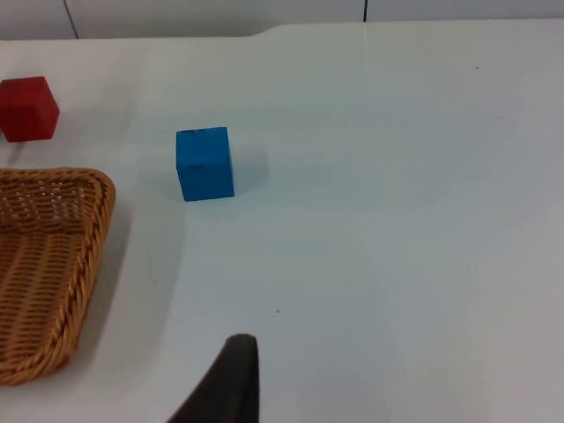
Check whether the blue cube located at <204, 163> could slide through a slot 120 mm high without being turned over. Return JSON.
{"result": true}
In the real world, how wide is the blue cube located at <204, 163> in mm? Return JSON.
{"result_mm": 51}
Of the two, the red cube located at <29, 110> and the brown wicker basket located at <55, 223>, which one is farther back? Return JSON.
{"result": "red cube"}
